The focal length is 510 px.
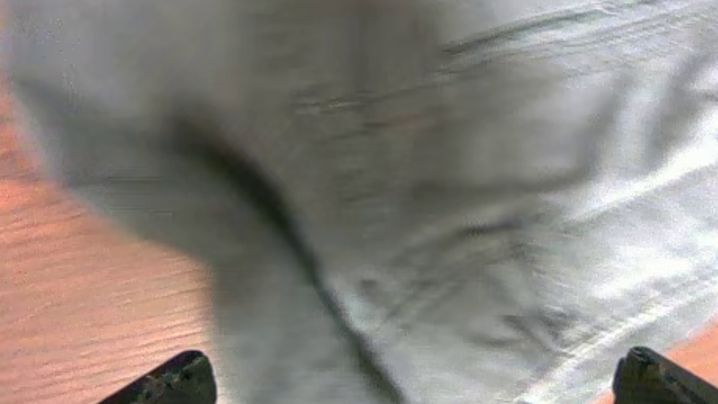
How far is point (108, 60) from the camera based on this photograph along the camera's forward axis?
0.568 feet

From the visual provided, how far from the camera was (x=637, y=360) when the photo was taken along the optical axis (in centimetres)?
8.3

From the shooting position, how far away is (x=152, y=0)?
6.89 inches

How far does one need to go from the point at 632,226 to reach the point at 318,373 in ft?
0.433

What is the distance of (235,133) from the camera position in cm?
17.6

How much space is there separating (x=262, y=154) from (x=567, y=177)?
0.372ft

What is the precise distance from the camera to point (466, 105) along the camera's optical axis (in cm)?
18.5

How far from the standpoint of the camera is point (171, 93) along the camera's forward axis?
175mm

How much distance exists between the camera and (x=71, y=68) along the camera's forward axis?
0.172 meters

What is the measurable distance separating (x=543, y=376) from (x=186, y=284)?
13.1 cm

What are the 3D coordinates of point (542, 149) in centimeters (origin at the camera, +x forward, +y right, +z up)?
(18.8, 7.0, 2.0)

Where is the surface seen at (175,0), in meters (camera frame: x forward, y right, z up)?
(0.176, -0.060, 0.067)

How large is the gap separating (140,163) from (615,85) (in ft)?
0.581

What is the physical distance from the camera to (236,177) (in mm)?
175

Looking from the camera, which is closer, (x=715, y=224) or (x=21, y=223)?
(x=21, y=223)

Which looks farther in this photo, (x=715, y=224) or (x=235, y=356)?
(x=715, y=224)

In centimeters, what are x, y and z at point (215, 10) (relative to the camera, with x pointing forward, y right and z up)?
(17.7, -4.8, 6.5)

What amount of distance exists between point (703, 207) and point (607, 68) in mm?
70

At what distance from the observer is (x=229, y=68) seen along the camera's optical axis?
6.95 inches

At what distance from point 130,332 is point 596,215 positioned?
0.557ft
